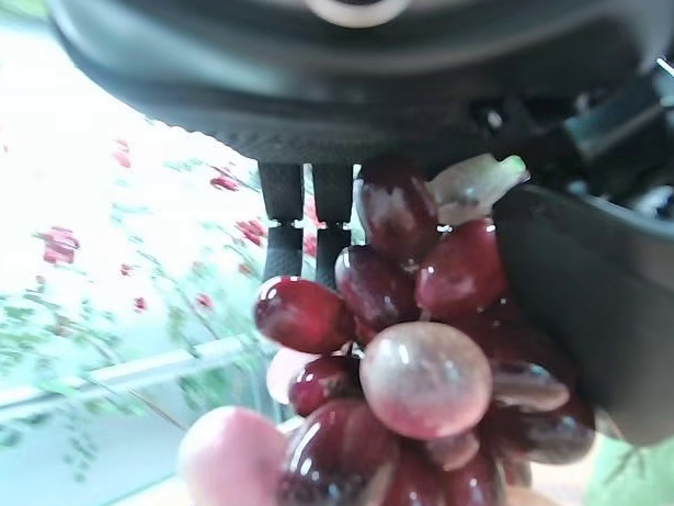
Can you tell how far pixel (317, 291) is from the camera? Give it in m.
0.090 m

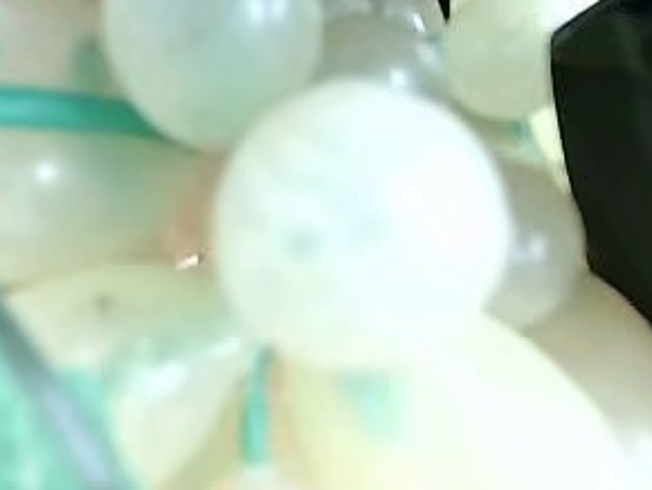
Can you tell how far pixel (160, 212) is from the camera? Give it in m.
0.079 m

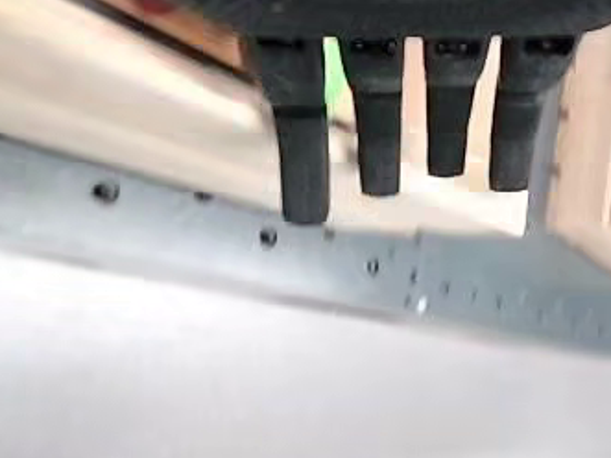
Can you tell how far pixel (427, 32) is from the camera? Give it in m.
0.074 m

